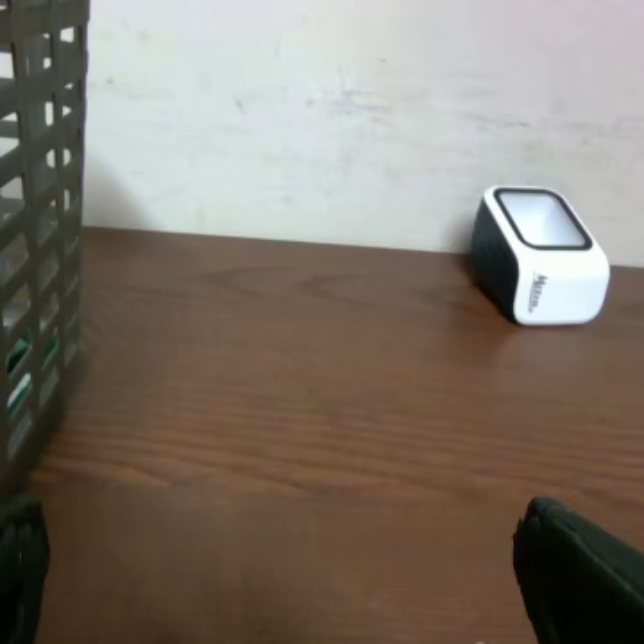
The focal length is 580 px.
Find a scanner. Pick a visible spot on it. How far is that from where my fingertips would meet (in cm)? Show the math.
Where the fingertips would meet: pixel (272, 528), depth ≈ 9.5 cm
Scanner: pixel (539, 256), depth ≈ 48.2 cm
Ahead = object depth - fingertip depth = 48.2 - 9.5 = 38.7 cm
Right of the fingertips ≈ 21.8 cm
Down from the fingertips ≈ -8.9 cm
Distance = √(ahead² + right² + down²) = √(38.7² + 21.8² + (-8.9)²) = 45.3 cm
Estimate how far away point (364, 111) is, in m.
0.557
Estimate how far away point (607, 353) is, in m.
0.478
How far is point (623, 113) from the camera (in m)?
0.559
